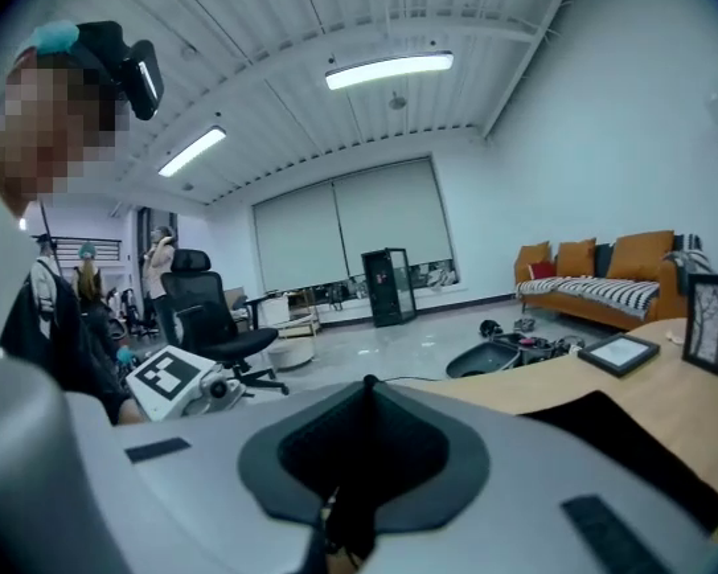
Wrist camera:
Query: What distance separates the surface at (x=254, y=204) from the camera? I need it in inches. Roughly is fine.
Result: 138
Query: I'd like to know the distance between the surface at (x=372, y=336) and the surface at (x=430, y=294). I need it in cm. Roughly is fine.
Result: 113
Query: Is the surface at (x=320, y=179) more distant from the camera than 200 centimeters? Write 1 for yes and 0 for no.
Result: 1
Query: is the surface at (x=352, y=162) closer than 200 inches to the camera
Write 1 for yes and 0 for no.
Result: 1
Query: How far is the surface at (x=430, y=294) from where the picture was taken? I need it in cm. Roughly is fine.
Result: 283
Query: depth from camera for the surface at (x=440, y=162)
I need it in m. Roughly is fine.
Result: 2.62
